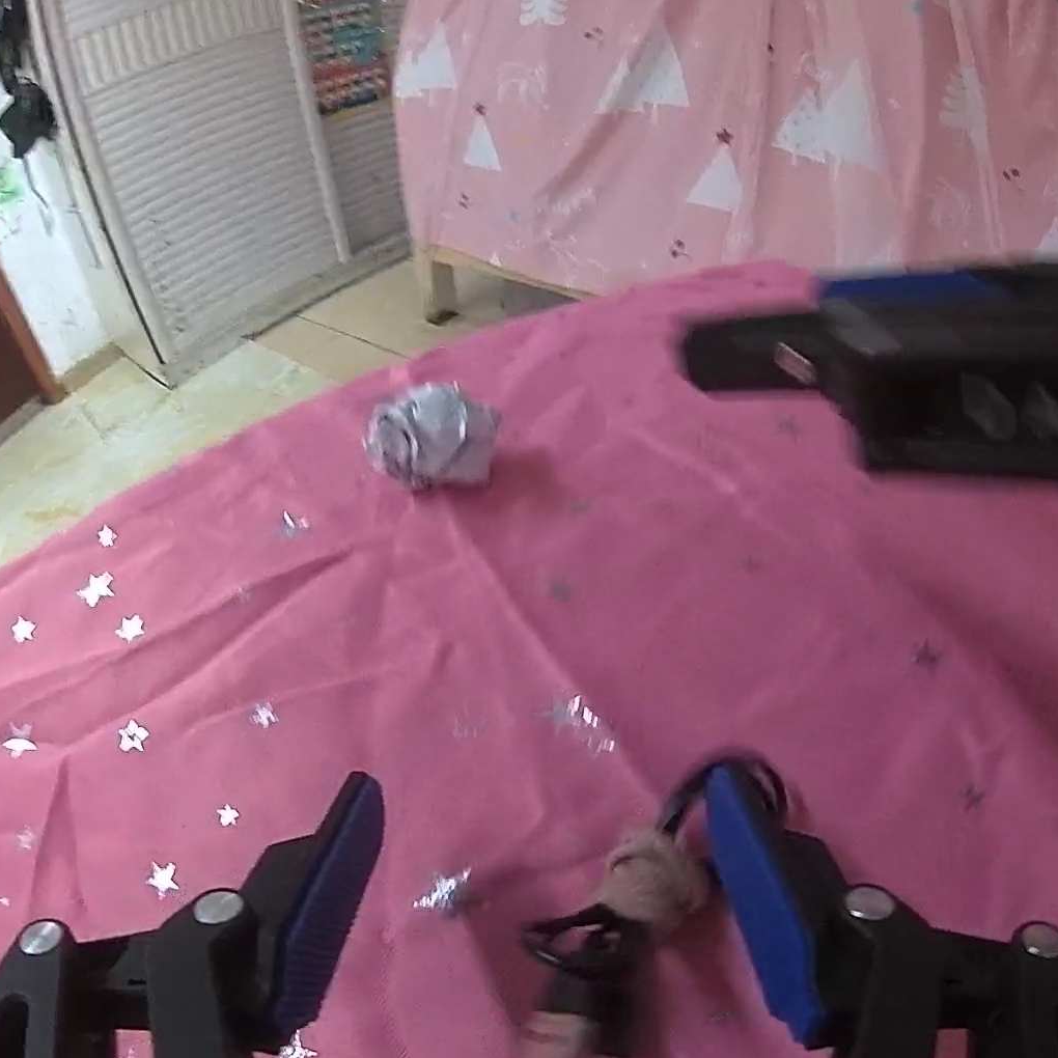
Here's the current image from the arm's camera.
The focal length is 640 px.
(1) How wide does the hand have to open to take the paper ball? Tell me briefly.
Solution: Somewhere near 1.6 in.
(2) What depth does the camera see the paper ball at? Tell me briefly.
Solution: That's 7.2 in.
